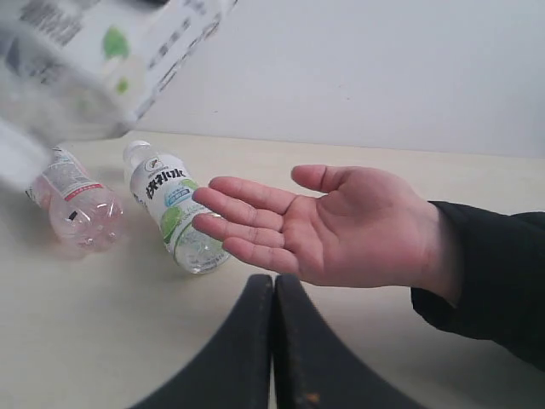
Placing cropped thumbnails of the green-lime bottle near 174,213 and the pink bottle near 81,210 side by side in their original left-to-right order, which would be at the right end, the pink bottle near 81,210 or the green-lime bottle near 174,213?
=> The green-lime bottle
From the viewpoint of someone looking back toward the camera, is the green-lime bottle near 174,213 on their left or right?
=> Right
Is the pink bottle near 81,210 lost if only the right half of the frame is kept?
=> Yes
